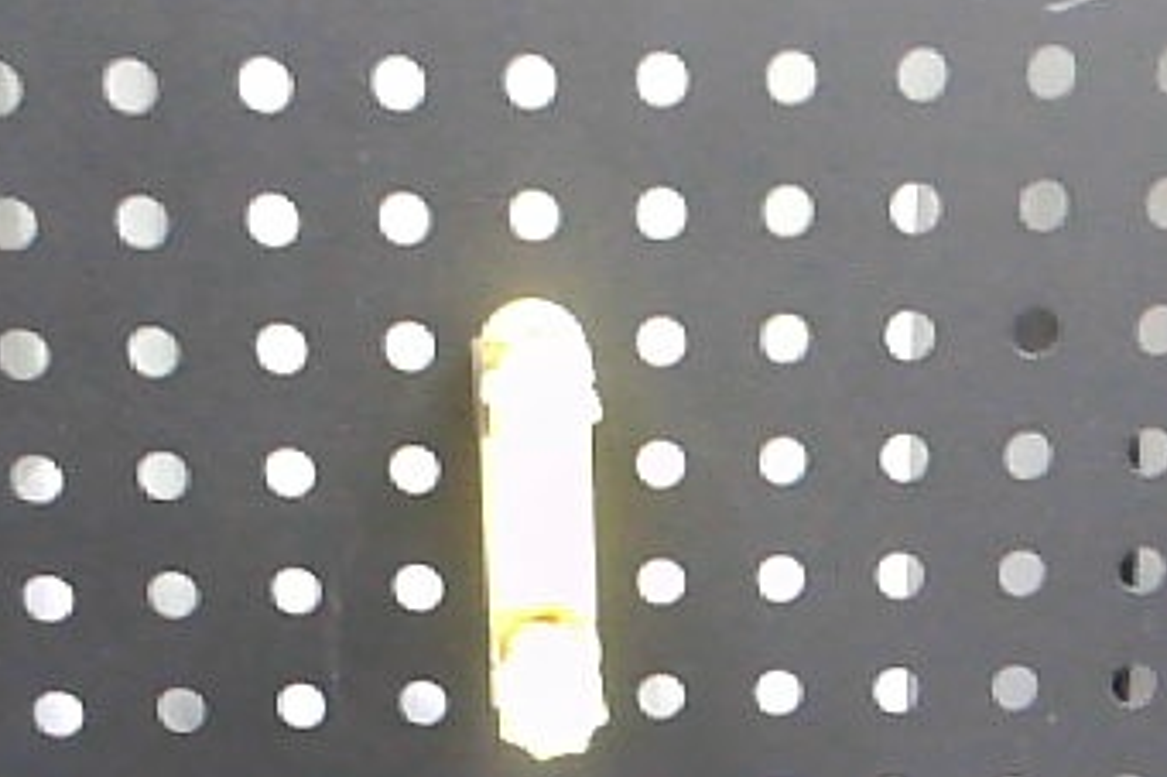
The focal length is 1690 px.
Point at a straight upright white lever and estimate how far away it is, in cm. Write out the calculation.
Pixel: (545, 525)
Opposite edges: (534, 298), (552, 757)
Size in pixels = √((552 − 534)² + (757 − 298)²) = 459 px
Physical size ≈ 5.7 cm
Distance = focal length × physical size ÷ size in pixels = 1690 × 5.7 ÷ 459 = 21.0 cm
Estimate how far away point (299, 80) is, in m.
0.20
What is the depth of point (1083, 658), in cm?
22.5
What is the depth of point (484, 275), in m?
0.21
